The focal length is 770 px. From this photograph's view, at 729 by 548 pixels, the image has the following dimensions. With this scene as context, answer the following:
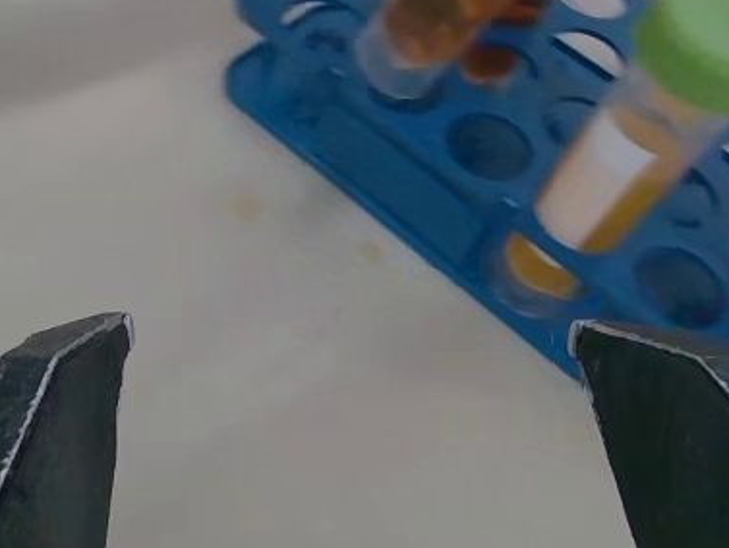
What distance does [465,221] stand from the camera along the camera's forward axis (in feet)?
0.84

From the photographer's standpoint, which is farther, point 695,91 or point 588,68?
point 588,68

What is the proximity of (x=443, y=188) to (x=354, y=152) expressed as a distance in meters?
0.04

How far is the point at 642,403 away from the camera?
8.9 centimetres

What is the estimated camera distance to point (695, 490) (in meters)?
0.08

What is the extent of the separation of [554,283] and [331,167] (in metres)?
0.09

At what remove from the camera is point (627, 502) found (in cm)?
9.4

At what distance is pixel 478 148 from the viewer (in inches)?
9.97

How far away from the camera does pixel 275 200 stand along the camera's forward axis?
276 millimetres

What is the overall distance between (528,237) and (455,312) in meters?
0.04

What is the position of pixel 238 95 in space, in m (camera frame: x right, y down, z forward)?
(-0.048, -0.068, 0.288)

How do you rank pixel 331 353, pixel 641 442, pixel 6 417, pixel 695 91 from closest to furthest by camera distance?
pixel 6 417, pixel 641 442, pixel 695 91, pixel 331 353

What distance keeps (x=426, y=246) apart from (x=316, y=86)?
0.07 m

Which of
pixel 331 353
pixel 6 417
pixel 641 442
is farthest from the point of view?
pixel 331 353

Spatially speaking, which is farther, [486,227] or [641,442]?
[486,227]

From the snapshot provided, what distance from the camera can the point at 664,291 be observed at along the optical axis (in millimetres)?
245

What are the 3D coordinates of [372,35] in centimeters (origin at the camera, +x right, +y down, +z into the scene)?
(0.2, -7.6, 24.2)

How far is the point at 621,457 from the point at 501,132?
176 millimetres

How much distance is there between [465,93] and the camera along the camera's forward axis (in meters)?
0.26

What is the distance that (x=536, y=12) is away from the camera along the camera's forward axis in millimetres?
278

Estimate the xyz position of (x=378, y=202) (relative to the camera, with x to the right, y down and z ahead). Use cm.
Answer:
(0.5, -2.6, 27.6)

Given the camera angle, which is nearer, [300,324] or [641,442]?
[641,442]

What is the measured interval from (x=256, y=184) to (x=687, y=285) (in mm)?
148
